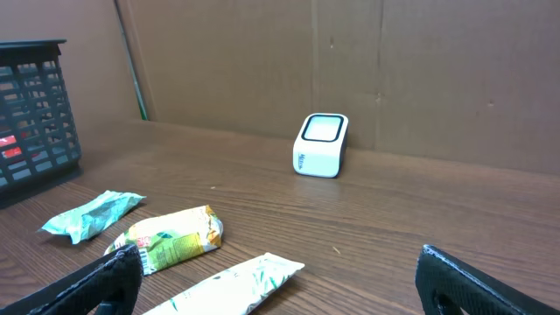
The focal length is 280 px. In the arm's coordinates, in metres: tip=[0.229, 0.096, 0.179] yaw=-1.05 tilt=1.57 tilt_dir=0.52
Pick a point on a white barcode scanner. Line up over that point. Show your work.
White barcode scanner: at (319, 145)
Spot straight below the gripper: below the picture
Error right in the picture ≈ 0.068 m
Error up in the picture ≈ 0.412 m
Picture right, in the arm's axes = (cos(yaw), sin(yaw)) = (cos(-1.05), sin(-1.05)) = (0.498, -0.867)
Picture up, in the arm's axes = (-sin(yaw), cos(yaw)) = (0.867, 0.498)
Move = error right × picture right + error up × picture up = 0.068 × (0.498, -0.867) + 0.412 × (0.867, 0.498) = (0.391, 0.146) m
New position = tip + move = (0.229, 0.096) + (0.391, 0.146) = (0.620, 0.242) m
Length of the move = √(0.391² + 0.146²) = 0.417 m
Already lined up (within 0.02 m)? 0.417 ≥ 0.02, so no
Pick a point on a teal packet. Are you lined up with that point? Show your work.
Teal packet: at (84, 221)
Spot straight below the gripper: below the picture
Error right in the picture ≈ -0.294 m
Error up in the picture ≈ 0.260 m
Picture right, in the arm's axes = (cos(yaw), sin(yaw)) = (cos(-1.05), sin(-1.05)) = (0.498, -0.867)
Picture up, in the arm's axes = (-sin(yaw), cos(yaw)) = (0.867, 0.498)
Move = error right × picture right + error up × picture up = -0.294 × (0.498, -0.867) + 0.260 × (0.867, 0.498) = (0.079, 0.384) m
New position = tip + move = (0.229, 0.096) + (0.079, 0.384) = (0.308, 0.480) m
Length of the move = √(0.079² + 0.384²) = 0.392 m
Lined up (within 0.02 m)? 0.392 ≥ 0.02, so no
